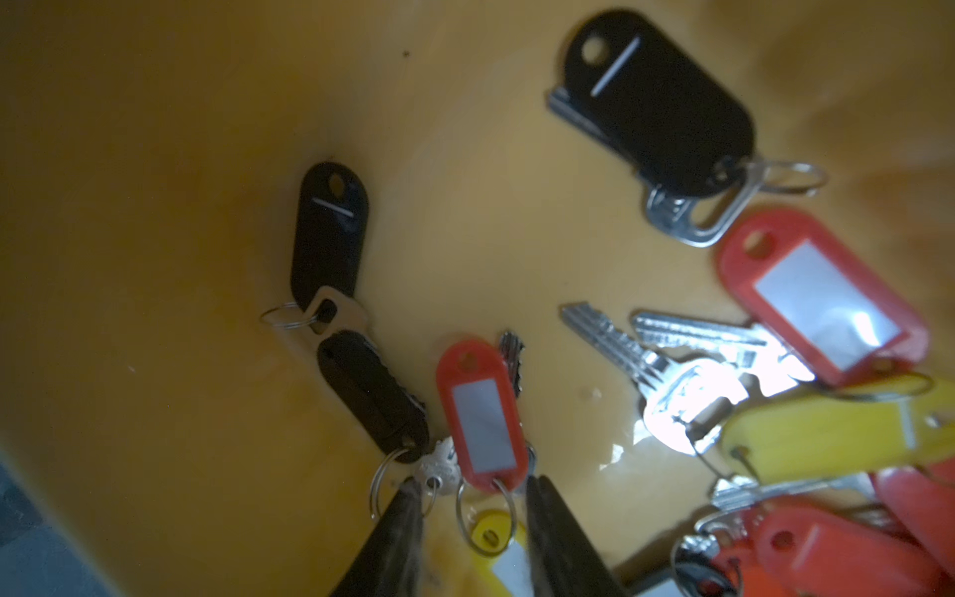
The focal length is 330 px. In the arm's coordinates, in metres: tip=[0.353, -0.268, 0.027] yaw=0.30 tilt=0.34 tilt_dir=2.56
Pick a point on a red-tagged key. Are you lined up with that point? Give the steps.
Red-tagged key: pixel (475, 388)
Where the gripper would land: (481, 466)
Gap right in the image ≈ -0.002 m
Gap up in the image ≈ 0.025 m
Image right, in the arm's axes = (cos(yaw), sin(yaw)) = (cos(0.30), sin(0.30)) = (0.955, 0.296)
Image up, in the arm's axes = (-sin(yaw), cos(yaw)) = (-0.296, 0.955)
Move = gap right × image right + gap up × image up = -0.002 × (0.955, 0.296) + 0.025 × (-0.296, 0.955) = (-0.009, 0.023) m
Target = tip + move = (0.353, -0.268) + (-0.009, 0.023) = (0.344, -0.245) m
Distance to move = √((-0.009)² + 0.023²) = 0.025 m
Lined up (within 0.02 m)? 0.025 ≥ 0.02, so no
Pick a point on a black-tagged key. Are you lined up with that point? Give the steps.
Black-tagged key: pixel (389, 411)
Where the gripper would land: (481, 466)
Gap right in the image ≈ -0.030 m
Gap up in the image ≈ 0.015 m
Image right, in the arm's axes = (cos(yaw), sin(yaw)) = (cos(0.30), sin(0.30)) = (0.955, 0.296)
Image up, in the arm's axes = (-sin(yaw), cos(yaw)) = (-0.296, 0.955)
Move = gap right × image right + gap up × image up = -0.030 × (0.955, 0.296) + 0.015 × (-0.296, 0.955) = (-0.033, 0.005) m
Target = tip + move = (0.353, -0.268) + (-0.033, 0.005) = (0.320, -0.263) m
Distance to move = √((-0.033)² + 0.005²) = 0.033 m
Lined up (within 0.02 m)? 0.033 ≥ 0.02, so no
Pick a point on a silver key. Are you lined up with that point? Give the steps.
Silver key: pixel (751, 349)
Where the gripper would land: (481, 466)
Gap right in the image ≈ 0.071 m
Gap up in the image ≈ 0.039 m
Image right, in the arm's axes = (cos(yaw), sin(yaw)) = (cos(0.30), sin(0.30)) = (0.955, 0.296)
Image up, in the arm's axes = (-sin(yaw), cos(yaw)) = (-0.296, 0.955)
Move = gap right × image right + gap up × image up = 0.071 × (0.955, 0.296) + 0.039 × (-0.296, 0.955) = (0.056, 0.058) m
Target = tip + move = (0.353, -0.268) + (0.056, 0.058) = (0.409, -0.210) m
Distance to move = √(0.056² + 0.058²) = 0.081 m
Lined up (within 0.02 m)? 0.081 ≥ 0.02, so no
